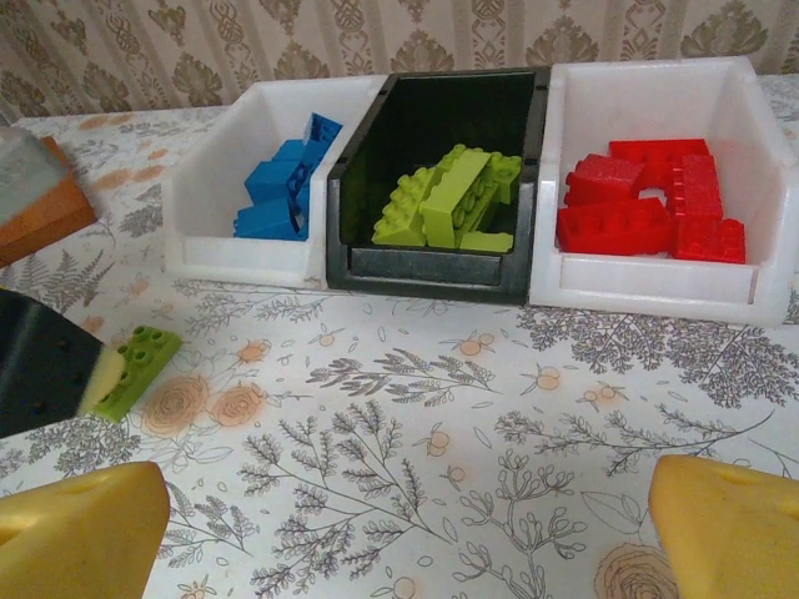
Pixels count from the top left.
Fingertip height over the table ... 5.5 inches
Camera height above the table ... 9.1 inches
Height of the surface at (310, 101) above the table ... 2.5 inches
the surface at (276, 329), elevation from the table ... 0.0 inches
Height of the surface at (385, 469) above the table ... 0.0 inches
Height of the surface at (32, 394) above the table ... 3.2 inches
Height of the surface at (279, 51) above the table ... 2.0 inches
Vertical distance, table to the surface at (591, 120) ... 1.7 inches
